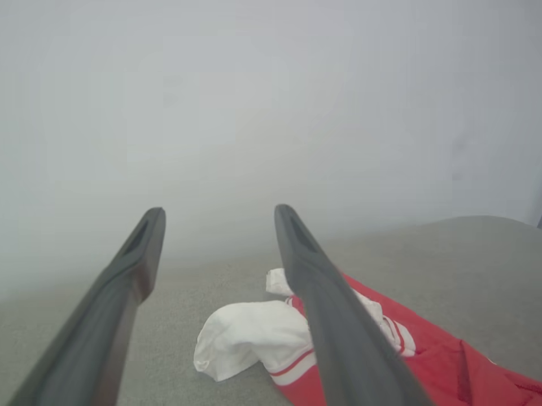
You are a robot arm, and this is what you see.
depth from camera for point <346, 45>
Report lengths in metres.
0.541 metres
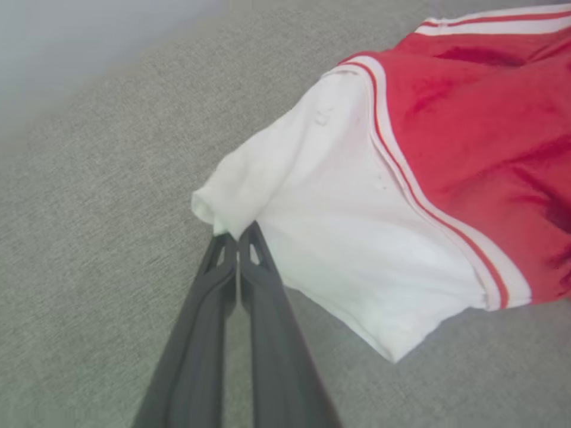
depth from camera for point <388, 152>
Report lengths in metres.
0.155 metres
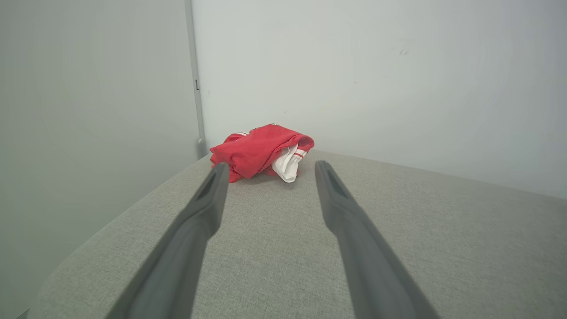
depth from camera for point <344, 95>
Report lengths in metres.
0.653 metres
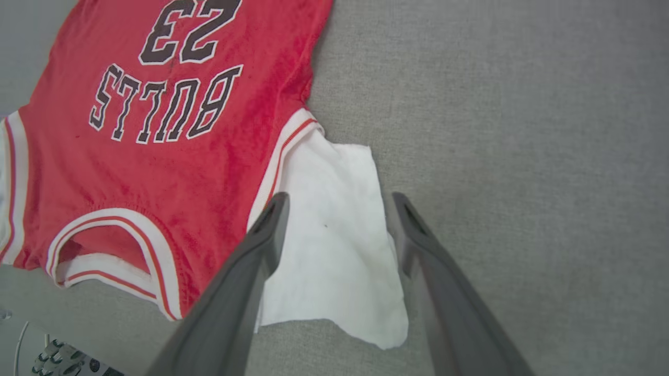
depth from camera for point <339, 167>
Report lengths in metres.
0.177 metres
